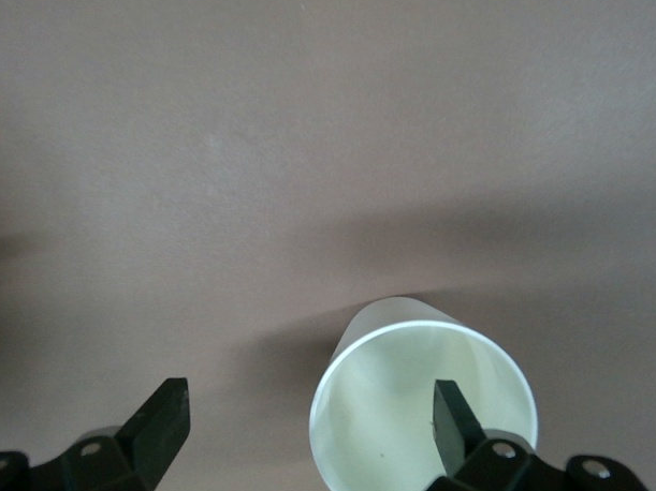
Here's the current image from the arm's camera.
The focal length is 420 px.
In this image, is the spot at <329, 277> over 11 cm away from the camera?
yes
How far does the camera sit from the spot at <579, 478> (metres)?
0.092 m
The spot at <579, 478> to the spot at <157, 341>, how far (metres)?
0.203 m
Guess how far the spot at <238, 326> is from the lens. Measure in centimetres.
22.5 cm
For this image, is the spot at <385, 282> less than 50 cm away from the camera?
yes
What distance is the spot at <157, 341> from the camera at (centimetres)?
22.9 cm
